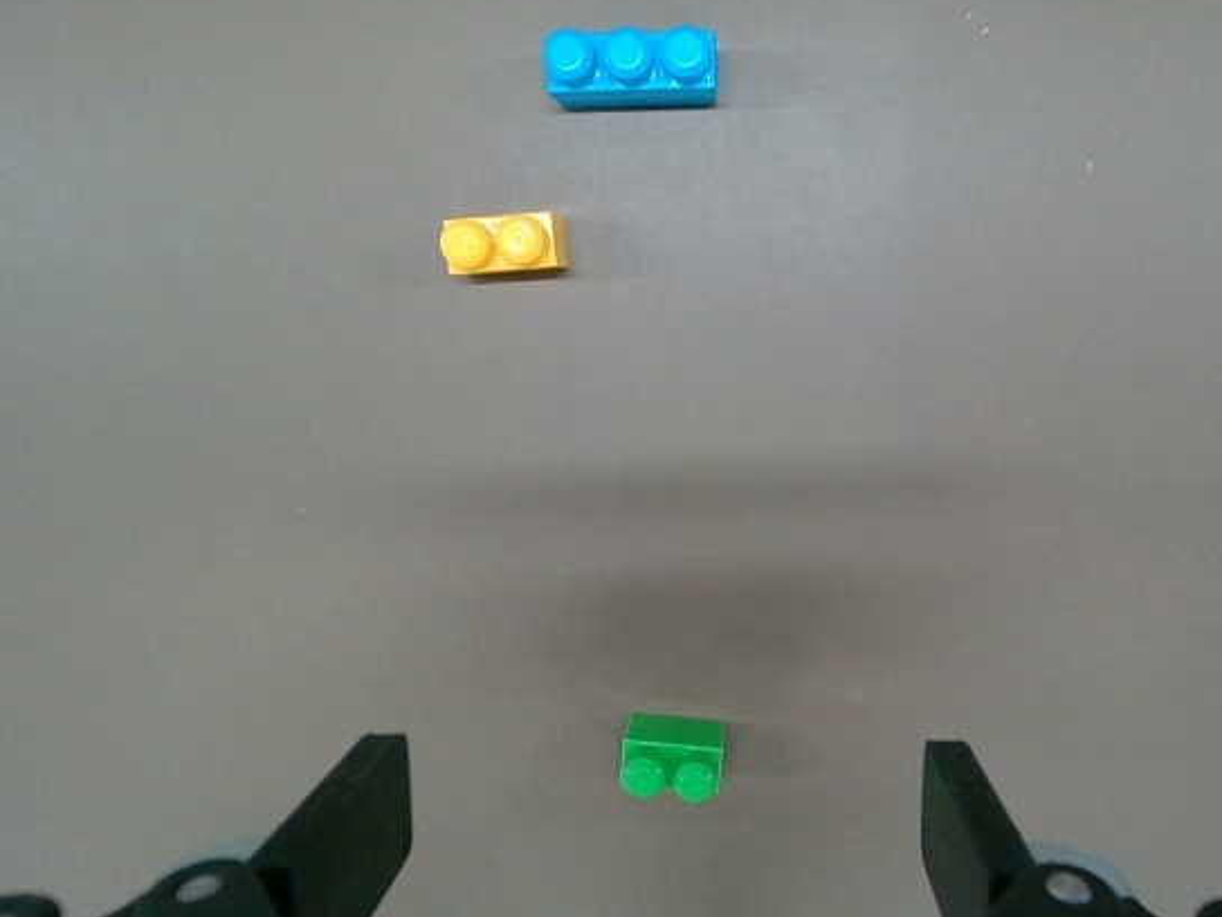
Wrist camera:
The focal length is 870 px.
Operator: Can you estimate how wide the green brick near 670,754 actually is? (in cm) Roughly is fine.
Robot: 6 cm
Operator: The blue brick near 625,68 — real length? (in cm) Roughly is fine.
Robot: 9 cm
